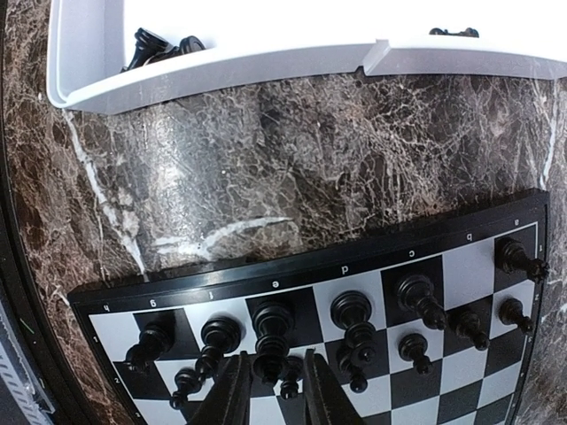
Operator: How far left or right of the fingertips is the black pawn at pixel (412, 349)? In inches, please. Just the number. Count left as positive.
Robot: -3
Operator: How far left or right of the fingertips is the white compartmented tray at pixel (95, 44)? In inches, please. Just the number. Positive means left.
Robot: 4
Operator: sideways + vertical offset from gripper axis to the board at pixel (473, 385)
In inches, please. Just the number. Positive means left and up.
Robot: (-5, -3)
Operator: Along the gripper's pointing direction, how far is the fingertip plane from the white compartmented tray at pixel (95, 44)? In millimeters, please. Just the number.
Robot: 83
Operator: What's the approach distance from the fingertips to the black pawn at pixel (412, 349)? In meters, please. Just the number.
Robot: 0.03
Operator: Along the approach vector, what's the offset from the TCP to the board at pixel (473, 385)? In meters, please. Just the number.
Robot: 0.02
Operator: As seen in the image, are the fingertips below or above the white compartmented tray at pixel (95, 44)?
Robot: below
